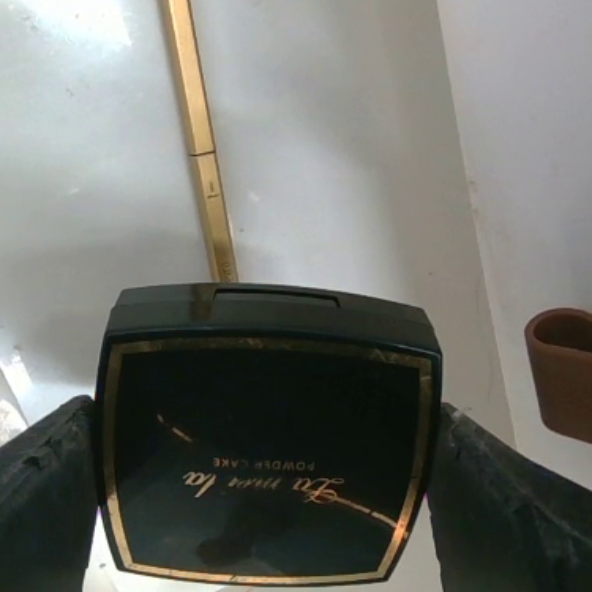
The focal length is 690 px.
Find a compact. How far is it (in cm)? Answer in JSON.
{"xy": [270, 381], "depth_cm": 12.1}
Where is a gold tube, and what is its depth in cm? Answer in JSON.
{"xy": [177, 14], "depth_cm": 17.0}
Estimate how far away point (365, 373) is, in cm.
12.1
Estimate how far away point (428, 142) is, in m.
0.22
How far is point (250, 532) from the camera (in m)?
0.13
